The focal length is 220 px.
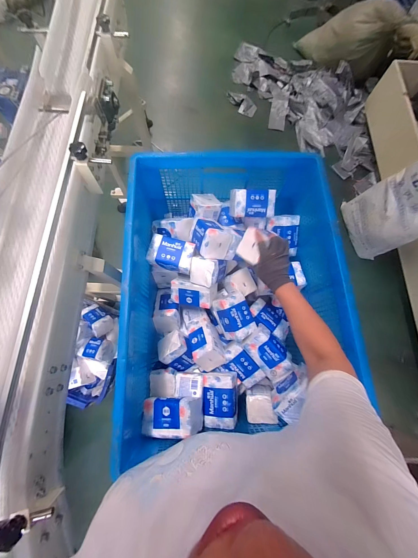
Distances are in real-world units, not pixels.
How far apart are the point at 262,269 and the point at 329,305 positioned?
0.211 metres

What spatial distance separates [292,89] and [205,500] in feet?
9.083

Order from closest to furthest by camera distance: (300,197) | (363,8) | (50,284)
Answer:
(50,284) → (300,197) → (363,8)

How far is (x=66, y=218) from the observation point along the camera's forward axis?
0.572m

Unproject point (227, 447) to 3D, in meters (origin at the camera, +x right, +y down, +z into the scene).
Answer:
(0.026, 0.235, 0.308)

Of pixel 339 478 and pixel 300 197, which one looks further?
pixel 300 197

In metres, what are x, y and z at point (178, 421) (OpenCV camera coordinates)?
(-0.077, 0.360, 0.560)

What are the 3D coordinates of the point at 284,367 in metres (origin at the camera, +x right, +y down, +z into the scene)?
(0.227, 0.267, 0.668)

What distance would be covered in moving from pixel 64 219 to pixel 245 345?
24.52 inches

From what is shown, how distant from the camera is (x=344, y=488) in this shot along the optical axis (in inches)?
7.70

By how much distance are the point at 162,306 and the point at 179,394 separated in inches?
11.28

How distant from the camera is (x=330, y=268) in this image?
0.626 m

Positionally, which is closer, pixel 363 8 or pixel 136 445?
pixel 136 445

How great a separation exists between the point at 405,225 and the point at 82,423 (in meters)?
2.012

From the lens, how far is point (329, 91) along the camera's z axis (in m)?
1.895

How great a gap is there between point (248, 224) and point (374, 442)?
2.256ft

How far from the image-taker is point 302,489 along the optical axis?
204mm

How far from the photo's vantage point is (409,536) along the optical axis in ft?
0.566

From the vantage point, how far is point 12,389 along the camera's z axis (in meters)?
0.428

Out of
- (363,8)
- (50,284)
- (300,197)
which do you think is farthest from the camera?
(363,8)

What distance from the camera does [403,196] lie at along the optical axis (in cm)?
128.3

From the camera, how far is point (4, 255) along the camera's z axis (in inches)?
21.58

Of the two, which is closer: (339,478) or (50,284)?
(339,478)
